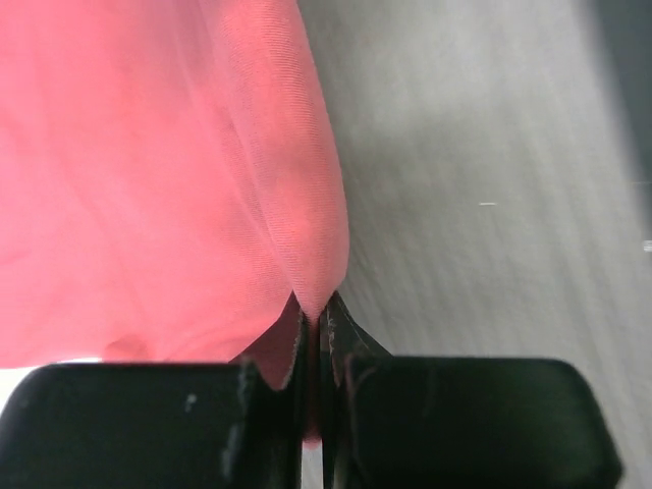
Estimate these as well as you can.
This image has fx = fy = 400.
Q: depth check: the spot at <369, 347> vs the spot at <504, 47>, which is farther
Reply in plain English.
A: It's the spot at <504, 47>.
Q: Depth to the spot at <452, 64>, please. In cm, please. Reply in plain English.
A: Roughly 18.0 cm from the viewpoint.
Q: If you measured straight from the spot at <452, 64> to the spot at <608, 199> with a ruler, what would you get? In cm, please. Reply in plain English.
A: Roughly 9.1 cm.
